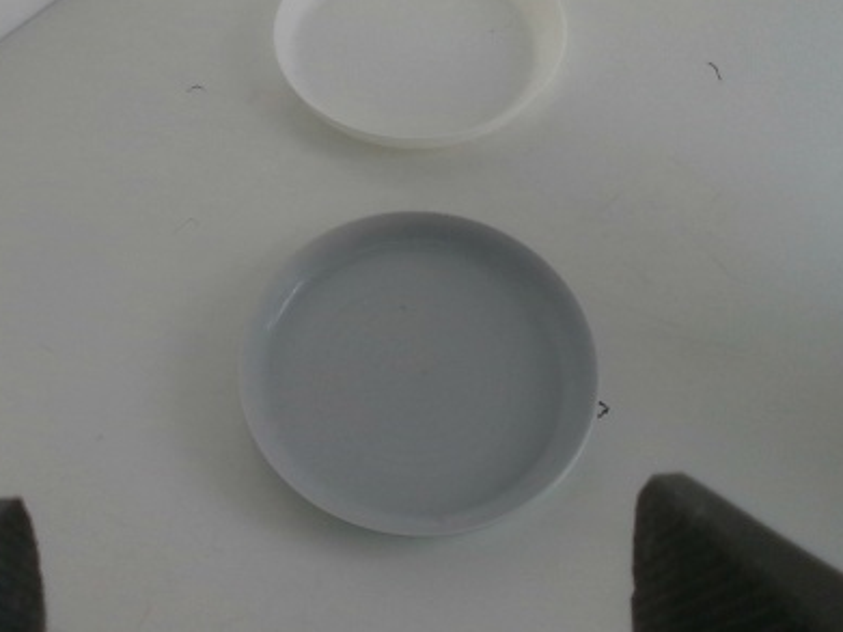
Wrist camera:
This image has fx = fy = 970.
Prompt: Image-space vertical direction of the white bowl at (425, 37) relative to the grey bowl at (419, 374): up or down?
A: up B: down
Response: A

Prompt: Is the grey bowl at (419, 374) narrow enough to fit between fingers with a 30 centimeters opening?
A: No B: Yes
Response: B

